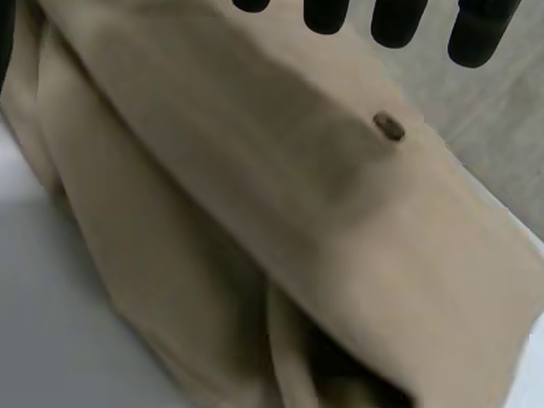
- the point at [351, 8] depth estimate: 76.5 centimeters
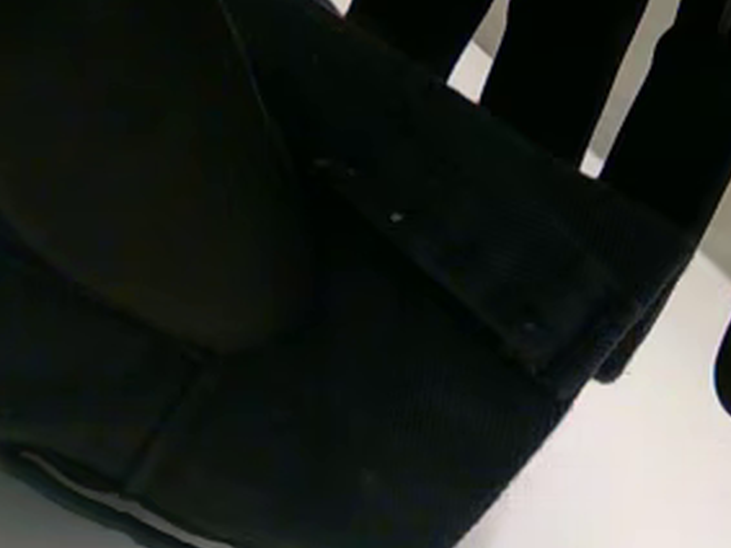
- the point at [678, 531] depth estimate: 32.7 centimeters
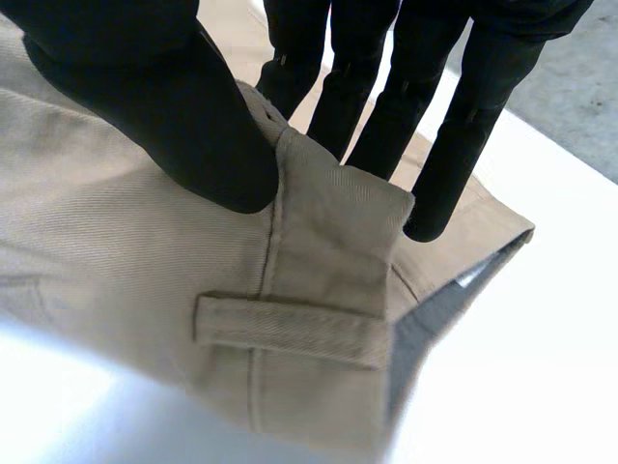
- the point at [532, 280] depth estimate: 29.5 centimeters
